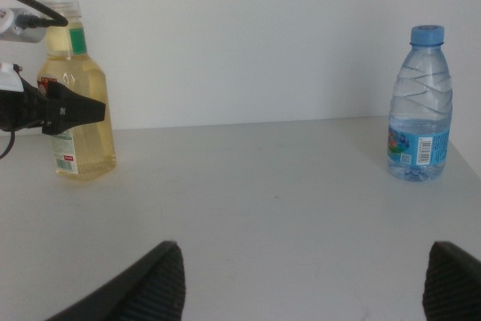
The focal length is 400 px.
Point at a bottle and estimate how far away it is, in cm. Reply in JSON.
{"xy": [420, 105], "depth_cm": 42.1}
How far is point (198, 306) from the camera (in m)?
0.32
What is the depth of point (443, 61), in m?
0.41
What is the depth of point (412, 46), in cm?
41.5
